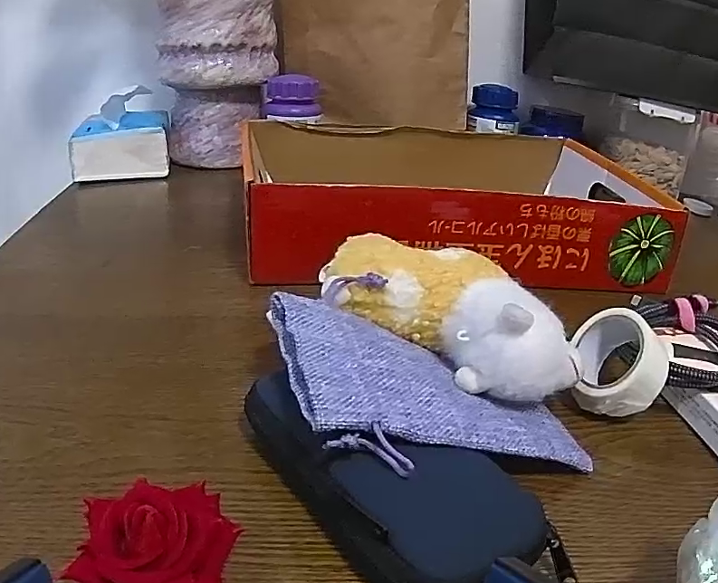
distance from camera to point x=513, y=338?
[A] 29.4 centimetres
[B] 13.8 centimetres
A
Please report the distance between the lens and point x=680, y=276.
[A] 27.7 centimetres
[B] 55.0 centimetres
B
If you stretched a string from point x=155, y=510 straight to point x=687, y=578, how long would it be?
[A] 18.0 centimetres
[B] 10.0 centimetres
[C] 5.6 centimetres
A
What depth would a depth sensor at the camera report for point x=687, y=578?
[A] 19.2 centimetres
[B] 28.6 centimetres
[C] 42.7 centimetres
A
